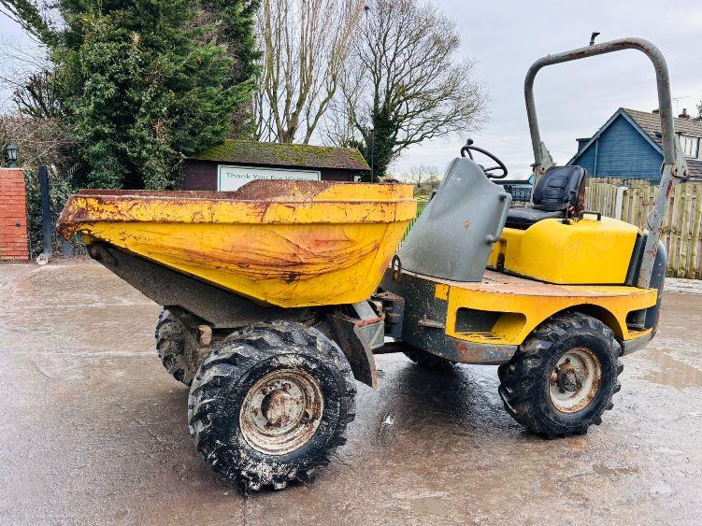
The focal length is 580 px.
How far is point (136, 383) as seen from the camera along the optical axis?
15.3 feet

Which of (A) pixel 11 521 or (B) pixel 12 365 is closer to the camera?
(A) pixel 11 521

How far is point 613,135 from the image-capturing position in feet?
90.3

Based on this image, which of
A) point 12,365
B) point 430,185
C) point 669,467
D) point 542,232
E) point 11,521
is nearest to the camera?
point 11,521

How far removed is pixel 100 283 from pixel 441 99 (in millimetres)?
22237

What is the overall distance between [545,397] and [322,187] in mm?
1938

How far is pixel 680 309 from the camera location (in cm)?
850

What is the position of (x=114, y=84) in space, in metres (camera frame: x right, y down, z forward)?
(-4.93, -3.72, 12.11)

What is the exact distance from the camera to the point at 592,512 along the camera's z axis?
2936mm

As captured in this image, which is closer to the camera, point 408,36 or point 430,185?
point 430,185

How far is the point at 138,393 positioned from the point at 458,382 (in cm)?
257

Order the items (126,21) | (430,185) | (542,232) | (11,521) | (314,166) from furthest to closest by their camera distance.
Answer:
(430,185)
(314,166)
(126,21)
(542,232)
(11,521)

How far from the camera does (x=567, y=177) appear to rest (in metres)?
4.40

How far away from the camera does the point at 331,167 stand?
1555 centimetres

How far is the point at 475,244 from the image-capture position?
12.5ft

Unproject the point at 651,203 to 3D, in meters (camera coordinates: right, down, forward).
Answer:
(5.90, -1.18, 11.36)

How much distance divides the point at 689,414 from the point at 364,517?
9.61 feet

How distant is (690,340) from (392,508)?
5318 millimetres

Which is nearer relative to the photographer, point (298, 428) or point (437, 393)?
point (298, 428)

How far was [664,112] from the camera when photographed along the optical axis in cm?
394

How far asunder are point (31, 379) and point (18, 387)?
0.17m

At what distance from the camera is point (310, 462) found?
10.1 feet

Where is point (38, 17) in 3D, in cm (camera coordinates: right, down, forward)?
(-775, -611, 1443)
